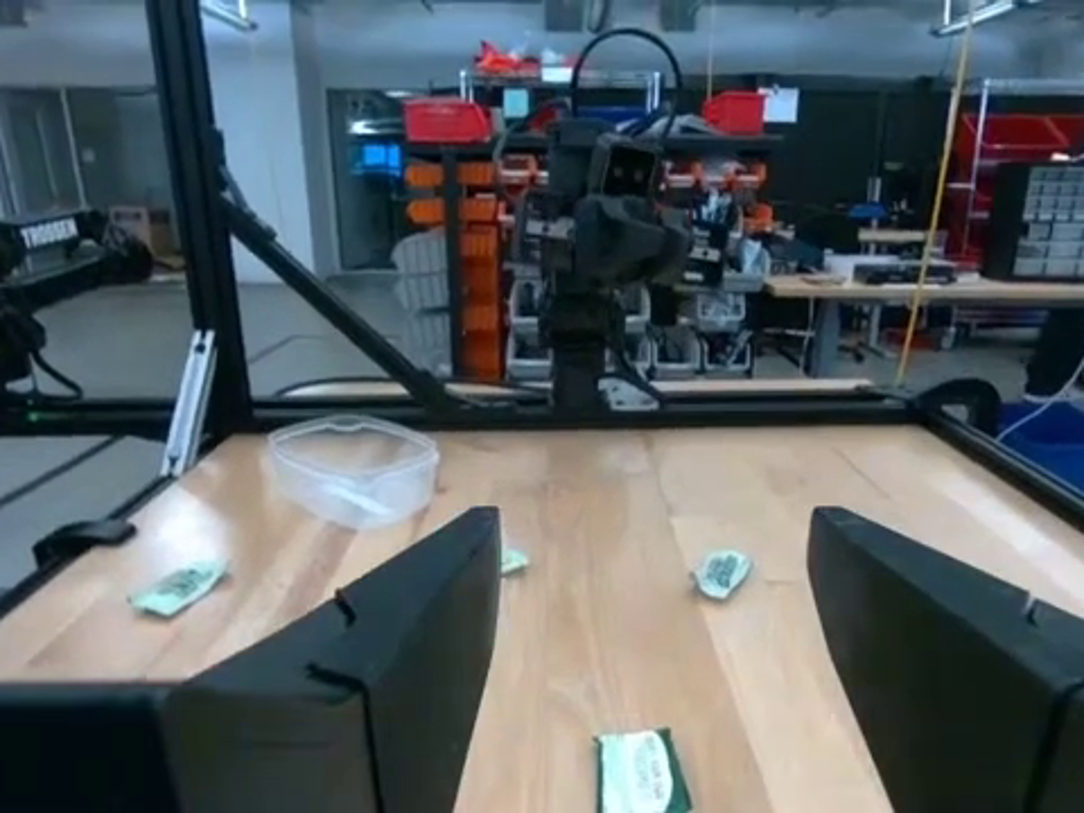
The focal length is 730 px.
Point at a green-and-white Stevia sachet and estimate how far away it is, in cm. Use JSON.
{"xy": [640, 775], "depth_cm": 31.9}
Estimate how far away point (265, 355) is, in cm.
372.5
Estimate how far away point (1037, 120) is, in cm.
350.4
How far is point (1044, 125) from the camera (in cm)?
350.4
